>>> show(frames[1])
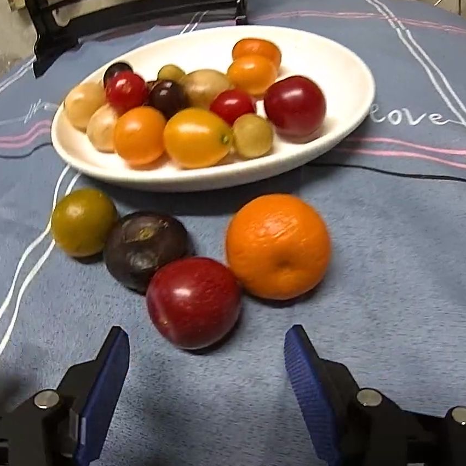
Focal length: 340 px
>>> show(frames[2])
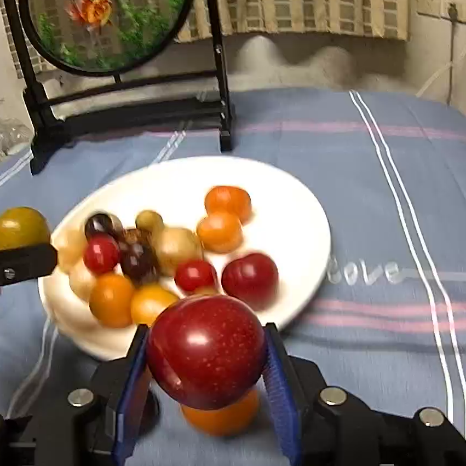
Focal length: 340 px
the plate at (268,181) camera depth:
335mm
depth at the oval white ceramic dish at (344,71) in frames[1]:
231mm
